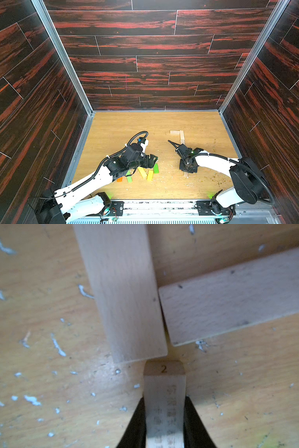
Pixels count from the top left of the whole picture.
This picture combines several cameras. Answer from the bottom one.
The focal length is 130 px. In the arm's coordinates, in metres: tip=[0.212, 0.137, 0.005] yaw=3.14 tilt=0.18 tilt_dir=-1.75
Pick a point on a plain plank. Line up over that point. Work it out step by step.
Plain plank: at (164, 376)
Where the gripper would land: (162, 404)
Error right in the picture ≈ 0.001 m
Error up in the picture ≈ 0.031 m
Picture right, in the arm's axes = (cos(yaw), sin(yaw)) = (cos(3.14), sin(3.14)) = (-1.000, 0.002)
Picture up, in the arm's axes = (-sin(yaw), cos(yaw)) = (-0.002, -1.000)
Move = error right × picture right + error up × picture up = 0.001 × (-1.000, 0.002) + 0.031 × (-0.002, -1.000) = (-0.001, -0.031) m
Goal = tip + move = (0.212, 0.137) + (-0.001, -0.031) = (0.211, 0.106) m
Length of the move = √((-0.001)² + (-0.031)²) = 0.031 m
Lined up before the move (within 0.02 m)? 0.031 ≥ 0.02, so no
